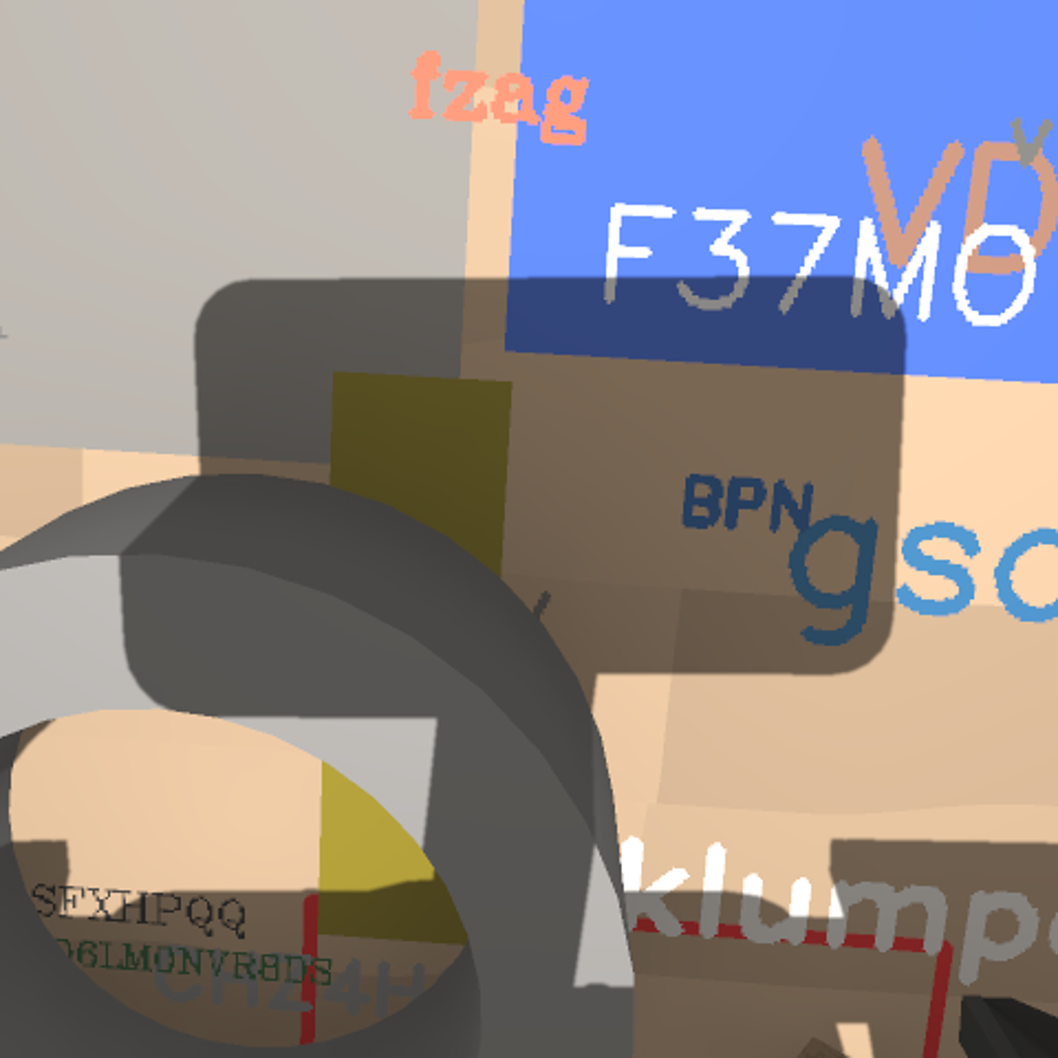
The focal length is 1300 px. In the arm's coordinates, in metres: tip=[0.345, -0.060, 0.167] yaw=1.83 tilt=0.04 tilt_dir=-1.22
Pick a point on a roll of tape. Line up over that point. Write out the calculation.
Roll of tape: pixel (188, 629)
Where the gripper would land: (457, 725)
Gap right in the picture: about -0.026 m
Gap up in the picture: about 0.030 m
Picture right, in the arm's axes = (cos(yaw), sin(yaw)) = (cos(1.83), sin(1.83)) = (-0.256, 0.967)
Picture up, in the arm's axes = (-sin(yaw), cos(yaw)) = (-0.967, -0.256)
Move = gap right * picture right + gap up * picture up = -0.026 * (-0.256, 0.967) + 0.030 * (-0.967, -0.256) = (-0.022, -0.033) m
Goal = tip + move = (0.345, -0.060) + (-0.022, -0.033) = (0.323, -0.093) m
Distance to move = sqrt((-0.022)^2 + (-0.033)^2) = 0.040 m
Lined up before moving (within 0.02 m)? 0.040 >= 0.02, so no
